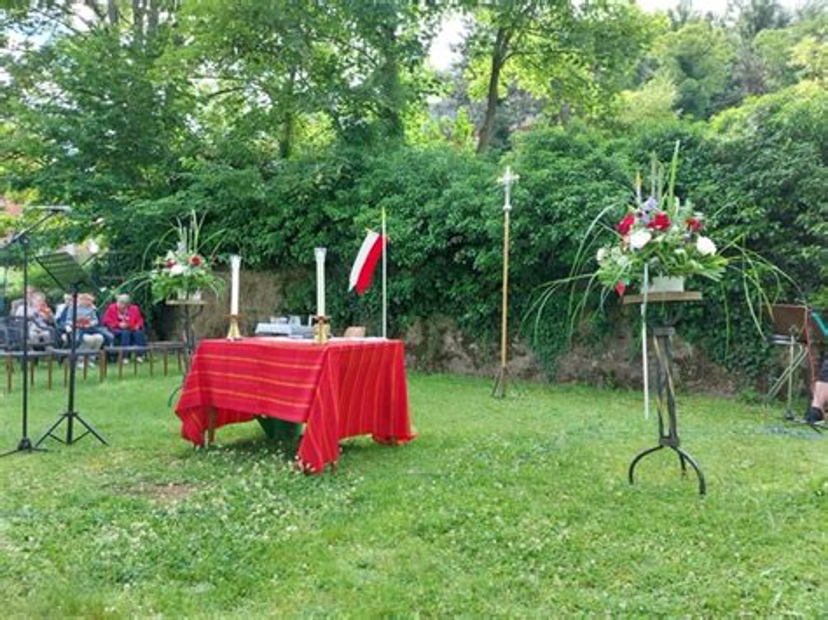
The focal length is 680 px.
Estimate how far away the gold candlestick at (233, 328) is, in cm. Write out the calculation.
Endpoints: (237, 314), (233, 339)
Actual span: about 18.8 cm
Span in the image = sqrt((237 - 233)^2 + (339 - 314)^2) = 25 px
Depth = focal length * actual span / span in the image = 680 * 18.8 / 25 = 511.4 cm
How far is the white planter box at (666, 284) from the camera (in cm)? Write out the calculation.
Endpoints: (649, 284), (684, 285)
Actual span: about 18.6 cm
Span in the image = sqrt((684 - 649)^2 + (285 - 284)^2) = 35 px
Depth = focal length * actual span / span in the image = 680 * 18.6 / 35 = 361.4 cm
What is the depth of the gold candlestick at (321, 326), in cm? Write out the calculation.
Endpoints: (321, 314), (322, 342)
Actual span: about 18.1 cm
Span in the image = sqrt((322 - 321)^2 + (342 - 314)^2) = 28 px
Depth = focal length * actual span / span in the image = 680 * 18.1 / 28 = 439.6 cm
